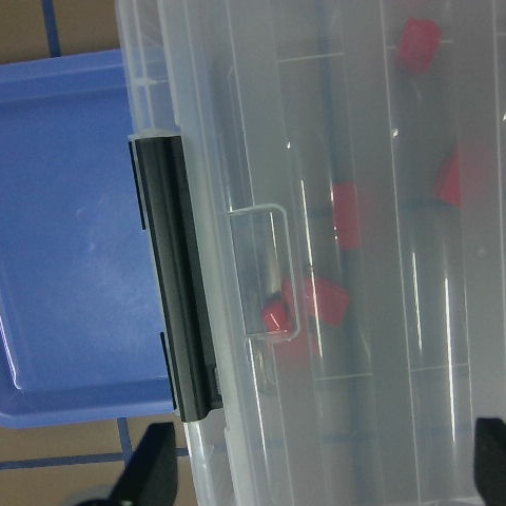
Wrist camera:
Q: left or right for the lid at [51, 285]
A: left
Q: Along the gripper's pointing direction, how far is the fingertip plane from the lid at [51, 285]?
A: ~302 mm
